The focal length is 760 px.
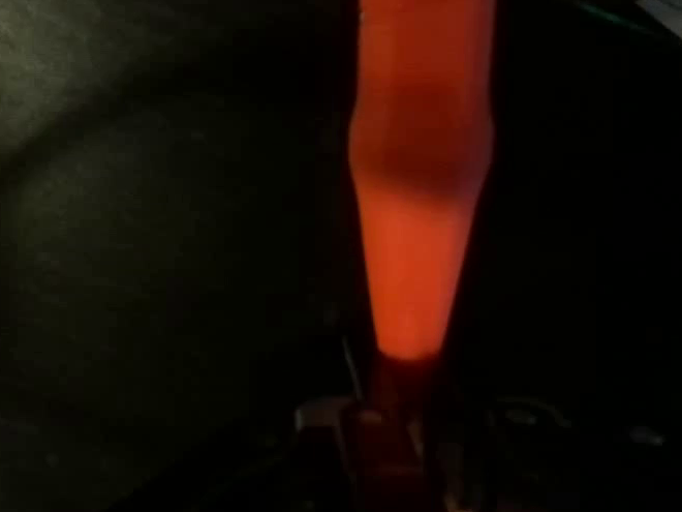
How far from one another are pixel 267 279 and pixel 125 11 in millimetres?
63

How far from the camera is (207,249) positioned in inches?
6.54

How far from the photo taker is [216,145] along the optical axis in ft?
0.53

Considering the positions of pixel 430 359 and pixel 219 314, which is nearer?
pixel 430 359

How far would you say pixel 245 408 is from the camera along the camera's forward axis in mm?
176

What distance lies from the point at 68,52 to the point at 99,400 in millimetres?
77

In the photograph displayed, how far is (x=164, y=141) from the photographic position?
0.524 ft

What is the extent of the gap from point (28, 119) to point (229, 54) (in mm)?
44

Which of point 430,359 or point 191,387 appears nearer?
point 430,359

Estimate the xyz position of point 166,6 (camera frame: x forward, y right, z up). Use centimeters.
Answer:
(15.4, -3.6, 5.1)

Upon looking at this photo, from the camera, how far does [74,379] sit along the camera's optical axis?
0.548ft

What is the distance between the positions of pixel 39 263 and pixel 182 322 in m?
0.03

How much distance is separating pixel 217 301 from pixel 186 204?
0.02 metres

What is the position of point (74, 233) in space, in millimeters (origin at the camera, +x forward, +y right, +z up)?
(160, -58, 5)

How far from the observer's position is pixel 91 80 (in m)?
0.15

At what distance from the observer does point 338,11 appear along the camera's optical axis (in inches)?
6.31

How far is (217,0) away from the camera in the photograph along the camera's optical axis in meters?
0.16

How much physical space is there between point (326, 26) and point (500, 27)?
37 mm

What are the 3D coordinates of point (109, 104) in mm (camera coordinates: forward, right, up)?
(156, -49, 32)

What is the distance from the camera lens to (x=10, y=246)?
15.8cm
